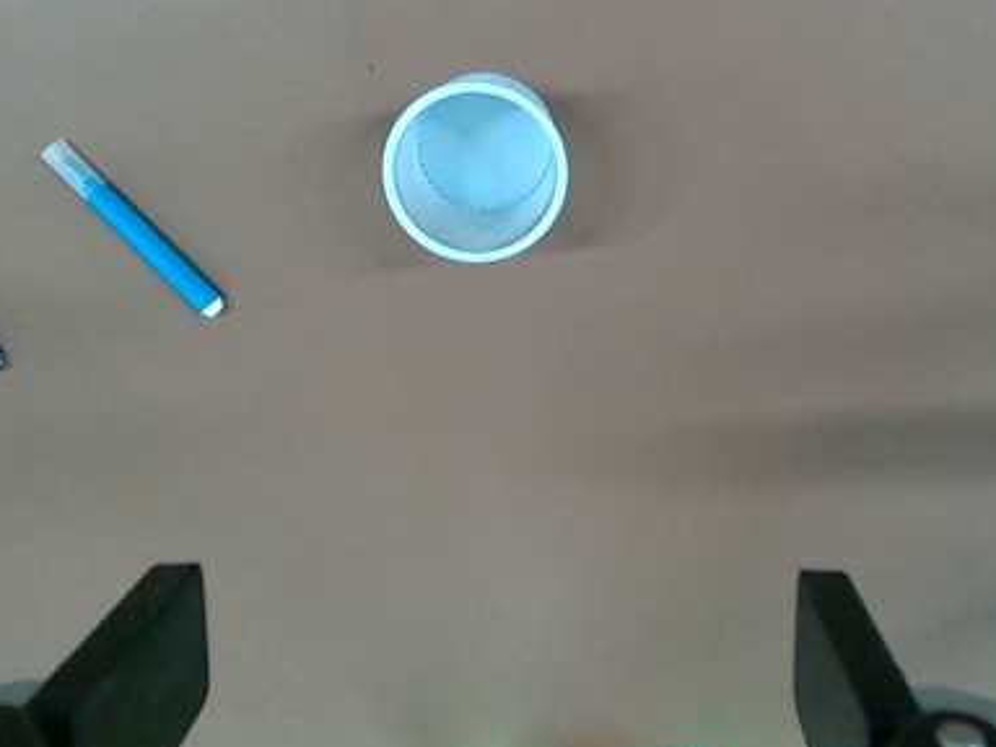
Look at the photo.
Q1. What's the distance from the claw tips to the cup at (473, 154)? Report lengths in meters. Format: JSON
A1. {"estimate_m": 0.419}

